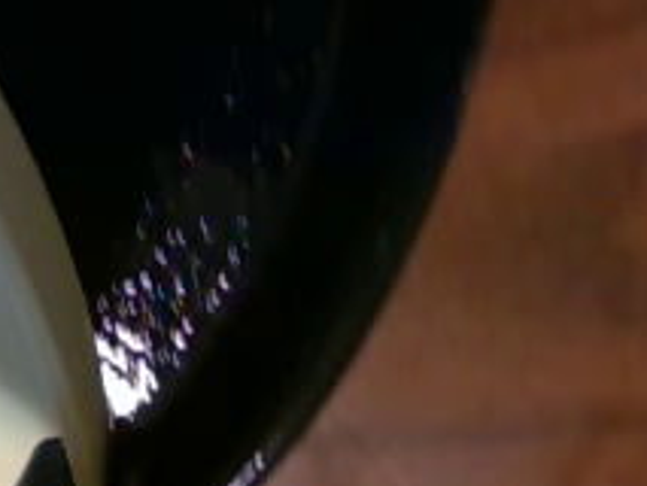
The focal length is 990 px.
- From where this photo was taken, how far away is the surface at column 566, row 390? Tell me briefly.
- About 19.0 cm from the camera.
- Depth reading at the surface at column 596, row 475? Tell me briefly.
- Looks like 19.7 cm.
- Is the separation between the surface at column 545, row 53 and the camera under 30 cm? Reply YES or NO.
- YES
